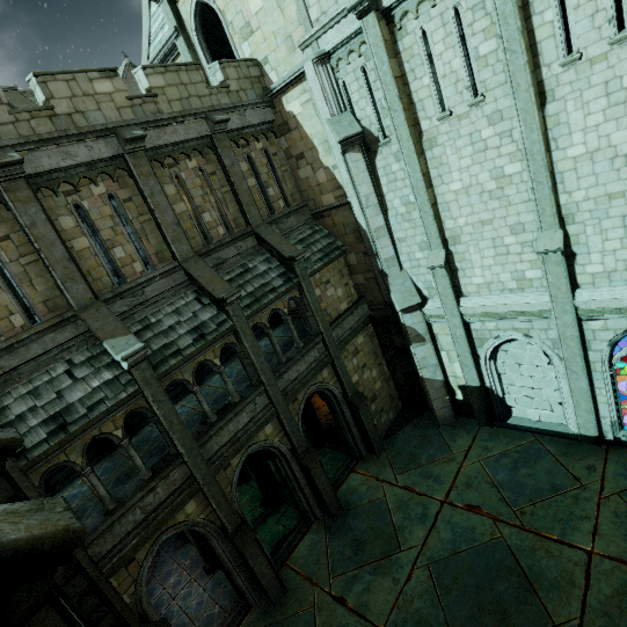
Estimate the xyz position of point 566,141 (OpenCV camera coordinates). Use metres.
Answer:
(6.62, -4.51, 9.68)

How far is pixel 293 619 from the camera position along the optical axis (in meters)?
11.3

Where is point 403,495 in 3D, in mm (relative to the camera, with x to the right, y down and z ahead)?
(3268, 6572, 13718)

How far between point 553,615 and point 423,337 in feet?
27.8

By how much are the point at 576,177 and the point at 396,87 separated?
5674 mm

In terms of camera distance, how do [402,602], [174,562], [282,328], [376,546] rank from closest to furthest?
1. [402,602]
2. [376,546]
3. [174,562]
4. [282,328]

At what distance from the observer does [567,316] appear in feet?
36.6

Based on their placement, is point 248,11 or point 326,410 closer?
point 248,11

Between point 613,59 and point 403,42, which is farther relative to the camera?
point 403,42

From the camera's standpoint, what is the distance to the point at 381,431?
16.7m

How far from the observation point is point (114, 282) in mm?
10403

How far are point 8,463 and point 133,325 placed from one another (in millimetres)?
4096

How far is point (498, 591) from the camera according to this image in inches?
394

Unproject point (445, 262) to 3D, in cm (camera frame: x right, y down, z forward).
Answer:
(449, -175, 1265)

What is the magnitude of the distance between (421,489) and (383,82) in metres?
13.8

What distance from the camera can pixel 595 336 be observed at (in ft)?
36.7

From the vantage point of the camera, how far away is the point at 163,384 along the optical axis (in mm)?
10247

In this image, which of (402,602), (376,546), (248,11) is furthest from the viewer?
(248,11)

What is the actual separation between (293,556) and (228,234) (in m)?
11.6

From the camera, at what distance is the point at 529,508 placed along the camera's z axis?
11641 millimetres

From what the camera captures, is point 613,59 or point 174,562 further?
point 174,562

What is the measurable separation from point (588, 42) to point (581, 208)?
3.90m

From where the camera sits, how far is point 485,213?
11.7m
